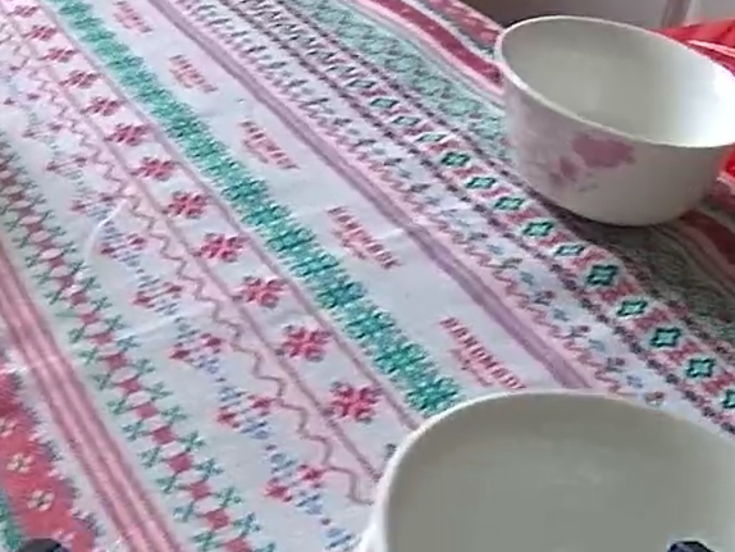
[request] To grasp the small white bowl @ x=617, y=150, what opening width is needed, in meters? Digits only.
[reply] 0.087
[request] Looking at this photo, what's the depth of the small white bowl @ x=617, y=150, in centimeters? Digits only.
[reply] 33.5
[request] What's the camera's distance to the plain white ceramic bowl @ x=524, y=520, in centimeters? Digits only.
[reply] 19.8
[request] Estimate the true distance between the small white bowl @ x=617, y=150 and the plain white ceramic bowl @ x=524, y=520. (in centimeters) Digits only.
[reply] 18.2
